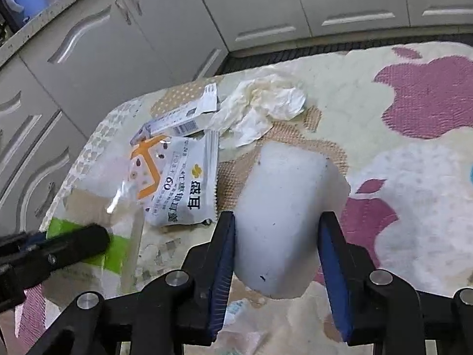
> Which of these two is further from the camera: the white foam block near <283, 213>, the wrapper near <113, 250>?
The wrapper.
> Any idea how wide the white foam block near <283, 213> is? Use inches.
Approximately 1.3 in.
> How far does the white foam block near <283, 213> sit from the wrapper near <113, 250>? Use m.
Approximately 0.119 m.
